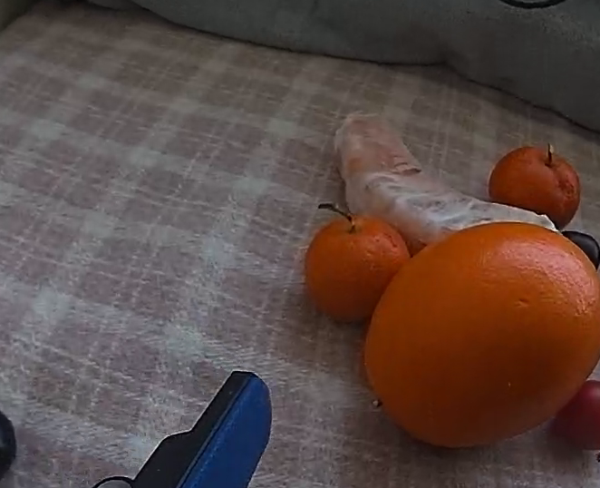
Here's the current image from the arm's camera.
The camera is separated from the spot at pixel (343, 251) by 7 inches.
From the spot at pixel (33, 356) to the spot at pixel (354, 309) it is 4 inches.
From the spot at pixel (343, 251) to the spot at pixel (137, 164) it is 4 inches.
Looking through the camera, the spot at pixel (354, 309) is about 7 inches away.
